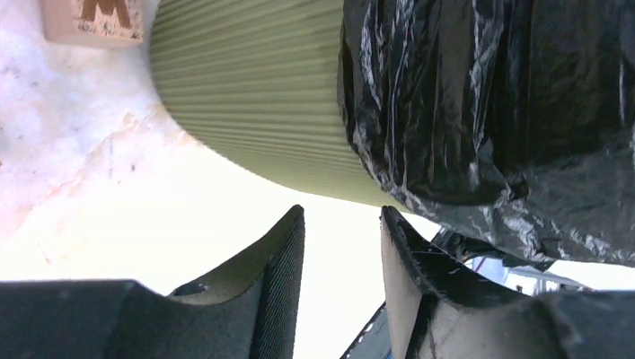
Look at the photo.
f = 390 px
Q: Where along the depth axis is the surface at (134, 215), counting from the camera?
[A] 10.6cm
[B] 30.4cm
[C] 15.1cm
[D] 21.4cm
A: [D]
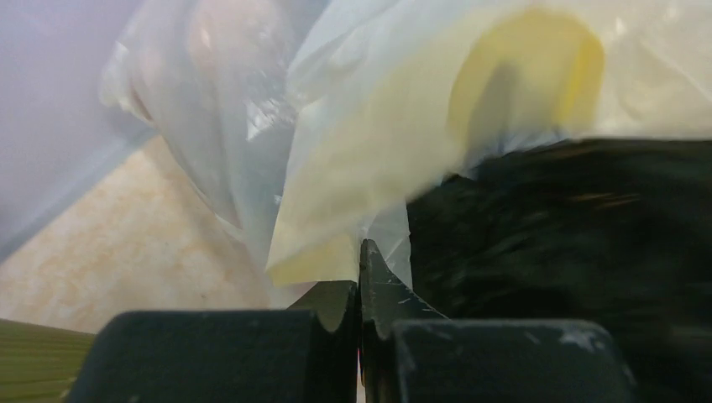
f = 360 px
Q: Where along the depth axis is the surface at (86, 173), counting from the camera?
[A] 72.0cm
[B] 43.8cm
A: [B]
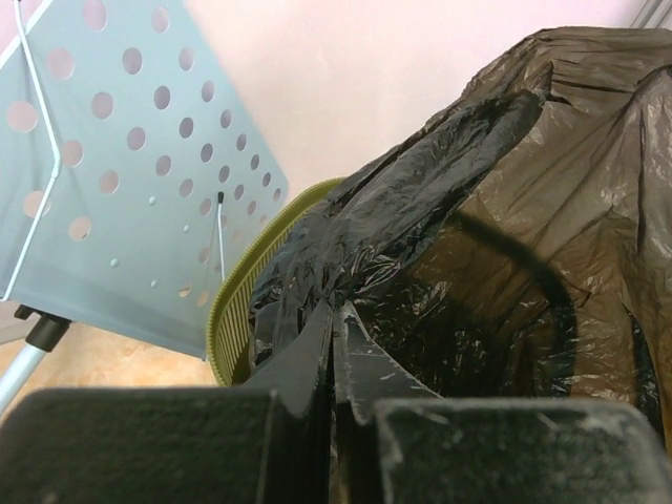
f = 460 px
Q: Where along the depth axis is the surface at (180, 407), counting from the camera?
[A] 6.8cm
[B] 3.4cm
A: [B]
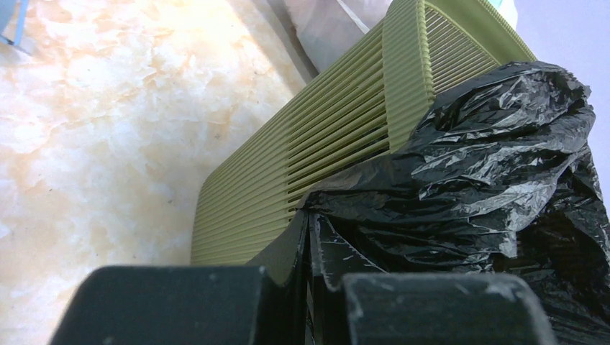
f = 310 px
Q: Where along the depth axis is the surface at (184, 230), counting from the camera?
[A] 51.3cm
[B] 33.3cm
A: [B]
